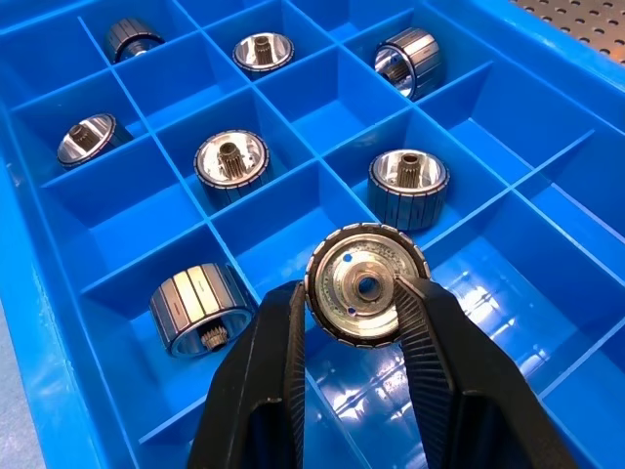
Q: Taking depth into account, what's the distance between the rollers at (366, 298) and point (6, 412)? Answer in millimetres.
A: 148
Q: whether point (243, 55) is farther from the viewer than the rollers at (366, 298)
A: Yes
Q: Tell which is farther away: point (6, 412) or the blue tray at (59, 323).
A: point (6, 412)
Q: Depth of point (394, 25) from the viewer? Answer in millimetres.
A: 202
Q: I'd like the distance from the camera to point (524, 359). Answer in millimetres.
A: 146
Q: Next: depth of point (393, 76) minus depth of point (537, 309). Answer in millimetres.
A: 44
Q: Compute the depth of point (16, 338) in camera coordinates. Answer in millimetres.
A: 106
